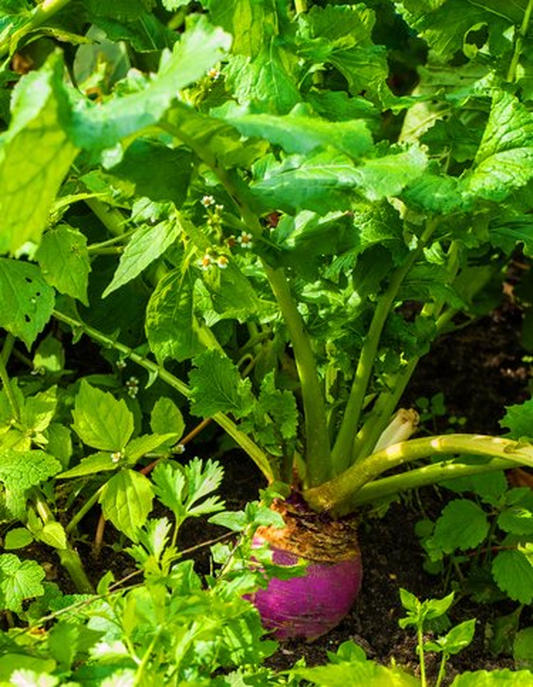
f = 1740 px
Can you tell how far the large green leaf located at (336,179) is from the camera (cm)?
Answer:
127.8
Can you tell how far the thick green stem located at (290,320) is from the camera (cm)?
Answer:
144.1
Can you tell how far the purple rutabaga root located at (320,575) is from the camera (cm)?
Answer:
153.8
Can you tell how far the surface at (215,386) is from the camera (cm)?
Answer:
148.9
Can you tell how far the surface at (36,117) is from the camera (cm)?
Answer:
110.1
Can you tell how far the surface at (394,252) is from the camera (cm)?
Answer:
146.9
